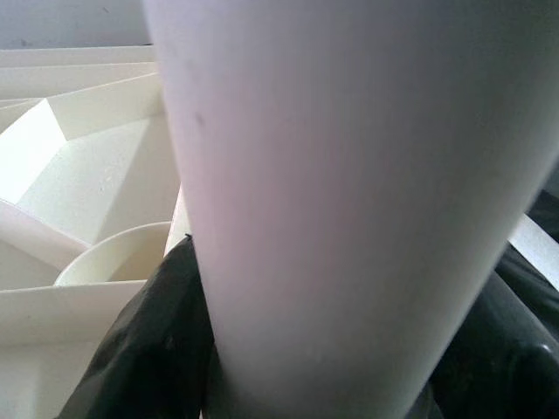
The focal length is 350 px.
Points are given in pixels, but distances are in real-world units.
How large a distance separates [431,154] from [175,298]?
0.151ft

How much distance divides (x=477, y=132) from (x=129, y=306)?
0.06m

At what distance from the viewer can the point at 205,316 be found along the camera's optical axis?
0.206ft

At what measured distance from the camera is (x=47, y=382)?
0.12 metres

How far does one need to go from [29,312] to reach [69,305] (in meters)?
0.01

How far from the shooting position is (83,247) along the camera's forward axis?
15.4 cm

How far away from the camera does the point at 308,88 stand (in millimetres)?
42

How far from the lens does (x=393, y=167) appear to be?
4.5 cm

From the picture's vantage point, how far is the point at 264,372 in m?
0.06

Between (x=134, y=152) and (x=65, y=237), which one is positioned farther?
(x=134, y=152)

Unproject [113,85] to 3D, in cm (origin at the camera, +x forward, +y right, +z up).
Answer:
(28.1, -13.2, 9.6)

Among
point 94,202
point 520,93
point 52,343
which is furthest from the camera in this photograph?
point 94,202

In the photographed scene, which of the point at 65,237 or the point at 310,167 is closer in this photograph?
the point at 310,167

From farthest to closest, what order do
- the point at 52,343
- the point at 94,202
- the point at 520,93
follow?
1. the point at 94,202
2. the point at 52,343
3. the point at 520,93

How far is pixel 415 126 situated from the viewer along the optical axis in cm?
4.2

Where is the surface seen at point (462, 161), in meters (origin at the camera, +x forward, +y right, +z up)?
(0.045, 0.023, 0.005)

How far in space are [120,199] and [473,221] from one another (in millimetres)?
195

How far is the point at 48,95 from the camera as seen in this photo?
27.7 centimetres

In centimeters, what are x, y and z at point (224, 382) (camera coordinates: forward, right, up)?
(6.3, -1.0, -3.2)

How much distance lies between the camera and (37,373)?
4.78 inches

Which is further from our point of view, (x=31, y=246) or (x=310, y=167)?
(x=31, y=246)

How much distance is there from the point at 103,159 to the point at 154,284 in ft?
0.67
